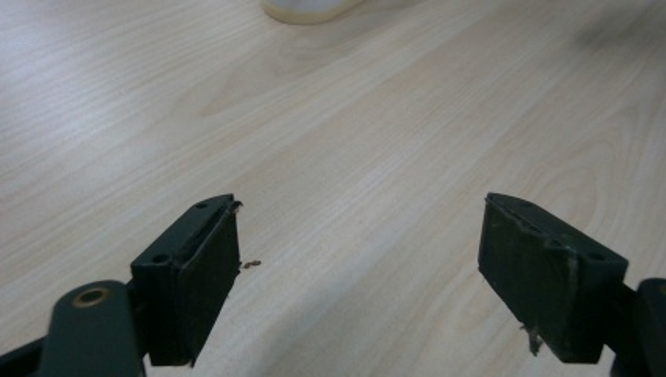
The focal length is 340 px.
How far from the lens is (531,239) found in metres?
0.074

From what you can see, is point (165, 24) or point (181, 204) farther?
point (165, 24)

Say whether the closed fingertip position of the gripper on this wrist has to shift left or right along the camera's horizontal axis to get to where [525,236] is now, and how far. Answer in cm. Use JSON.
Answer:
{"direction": "right", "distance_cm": 3.3}

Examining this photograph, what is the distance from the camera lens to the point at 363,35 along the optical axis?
10.21 inches

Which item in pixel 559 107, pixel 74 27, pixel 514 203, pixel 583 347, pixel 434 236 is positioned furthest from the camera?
pixel 74 27

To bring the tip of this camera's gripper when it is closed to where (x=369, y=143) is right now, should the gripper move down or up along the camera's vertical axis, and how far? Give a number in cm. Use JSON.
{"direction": "up", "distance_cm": 3.3}

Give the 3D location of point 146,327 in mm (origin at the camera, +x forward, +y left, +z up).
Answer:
(66, 36, -27)

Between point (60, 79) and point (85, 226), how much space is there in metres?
0.120

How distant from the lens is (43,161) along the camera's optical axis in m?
0.177

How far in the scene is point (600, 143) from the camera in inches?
8.05

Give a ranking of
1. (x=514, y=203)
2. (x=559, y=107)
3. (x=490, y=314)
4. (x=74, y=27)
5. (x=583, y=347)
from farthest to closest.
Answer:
(x=74, y=27) → (x=559, y=107) → (x=490, y=314) → (x=514, y=203) → (x=583, y=347)

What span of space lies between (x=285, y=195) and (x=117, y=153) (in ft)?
0.313

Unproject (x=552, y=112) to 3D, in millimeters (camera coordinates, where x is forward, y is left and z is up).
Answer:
(219, -142, 50)

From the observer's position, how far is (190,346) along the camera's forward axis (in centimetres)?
6.8

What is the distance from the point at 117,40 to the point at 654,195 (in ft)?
1.151

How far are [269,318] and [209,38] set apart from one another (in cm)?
20.6

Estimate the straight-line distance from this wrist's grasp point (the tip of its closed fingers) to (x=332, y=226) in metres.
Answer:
0.052

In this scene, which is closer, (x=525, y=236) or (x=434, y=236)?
(x=525, y=236)

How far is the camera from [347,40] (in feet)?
0.836

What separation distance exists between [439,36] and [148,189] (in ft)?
0.757

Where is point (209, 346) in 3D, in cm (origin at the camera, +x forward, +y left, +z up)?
(13.1, 4.8, -6.1)

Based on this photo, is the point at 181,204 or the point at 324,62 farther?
the point at 324,62

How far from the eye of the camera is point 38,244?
0.151 m

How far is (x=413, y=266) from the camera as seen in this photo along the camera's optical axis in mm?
154

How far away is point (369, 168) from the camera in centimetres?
18.5

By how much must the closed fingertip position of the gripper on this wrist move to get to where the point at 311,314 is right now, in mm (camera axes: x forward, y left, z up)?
(26, 18, -44)

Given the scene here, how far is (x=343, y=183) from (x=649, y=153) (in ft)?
0.608
